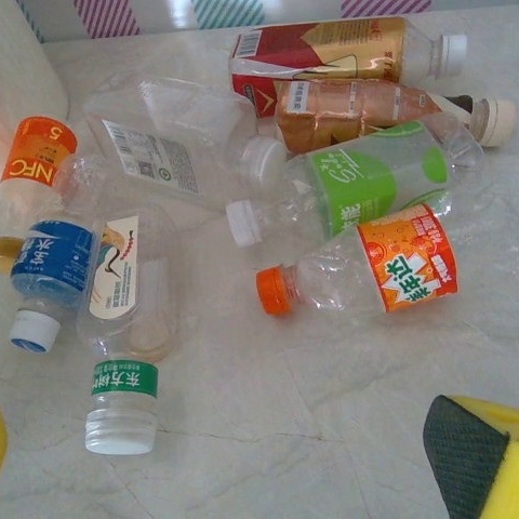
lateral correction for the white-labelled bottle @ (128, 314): Left.
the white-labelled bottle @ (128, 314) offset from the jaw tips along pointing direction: 15.1cm.
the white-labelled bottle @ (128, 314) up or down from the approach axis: Down.
